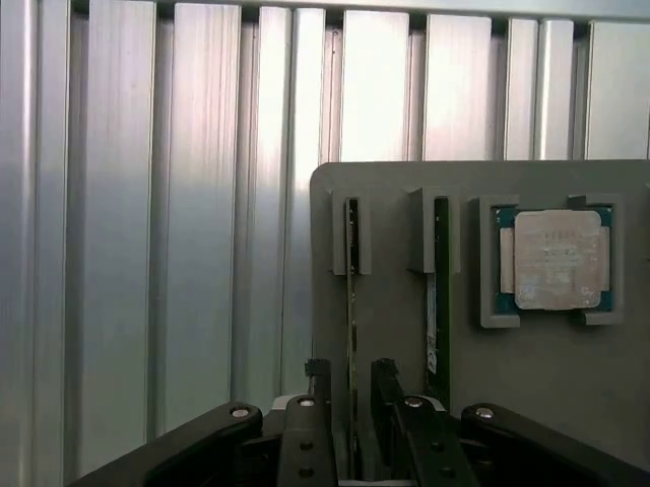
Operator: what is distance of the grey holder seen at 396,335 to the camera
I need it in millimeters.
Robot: About 183mm.
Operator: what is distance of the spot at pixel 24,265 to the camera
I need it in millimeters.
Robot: About 187mm.
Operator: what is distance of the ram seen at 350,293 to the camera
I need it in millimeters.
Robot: About 163mm.
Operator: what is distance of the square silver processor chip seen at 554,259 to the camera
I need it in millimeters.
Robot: About 171mm.
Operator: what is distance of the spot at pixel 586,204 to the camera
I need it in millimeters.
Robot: About 174mm.
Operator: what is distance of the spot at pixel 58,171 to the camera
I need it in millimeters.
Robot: About 187mm.
